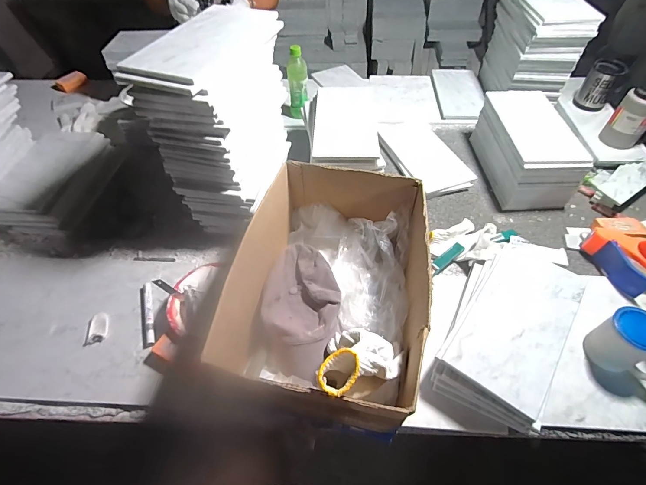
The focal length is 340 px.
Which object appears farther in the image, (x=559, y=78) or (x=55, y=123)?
(x=55, y=123)

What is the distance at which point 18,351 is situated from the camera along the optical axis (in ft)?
2.257

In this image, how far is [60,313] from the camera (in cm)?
72.4

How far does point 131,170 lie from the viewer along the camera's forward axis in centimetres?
100.2

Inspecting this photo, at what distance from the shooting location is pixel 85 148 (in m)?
0.962

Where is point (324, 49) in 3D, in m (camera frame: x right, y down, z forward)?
(0.010, -1.180, 2.132)

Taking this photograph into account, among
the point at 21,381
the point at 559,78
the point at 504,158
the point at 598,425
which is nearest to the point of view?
the point at 598,425

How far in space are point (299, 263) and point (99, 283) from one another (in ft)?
1.450

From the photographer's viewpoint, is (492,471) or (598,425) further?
(492,471)

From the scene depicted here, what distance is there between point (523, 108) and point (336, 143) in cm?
54.9

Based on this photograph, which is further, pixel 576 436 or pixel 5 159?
pixel 5 159

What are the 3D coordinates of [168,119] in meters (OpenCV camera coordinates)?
(-0.281, -0.224, 0.636)

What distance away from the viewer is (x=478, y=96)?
1.176 m

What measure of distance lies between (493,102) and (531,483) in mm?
1313

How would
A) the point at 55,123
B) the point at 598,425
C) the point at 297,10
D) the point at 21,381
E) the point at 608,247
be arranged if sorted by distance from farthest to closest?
the point at 297,10 → the point at 55,123 → the point at 608,247 → the point at 21,381 → the point at 598,425

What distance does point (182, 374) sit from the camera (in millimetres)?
614

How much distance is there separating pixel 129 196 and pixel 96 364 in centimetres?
47.1

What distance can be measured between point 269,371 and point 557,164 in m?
0.779

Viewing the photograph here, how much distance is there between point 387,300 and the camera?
654 mm

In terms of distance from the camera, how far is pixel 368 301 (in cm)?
64.0

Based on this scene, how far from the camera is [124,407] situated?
1.983 ft

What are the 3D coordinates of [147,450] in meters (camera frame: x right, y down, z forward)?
(-0.350, 0.416, 0.679)

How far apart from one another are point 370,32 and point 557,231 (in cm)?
189.5
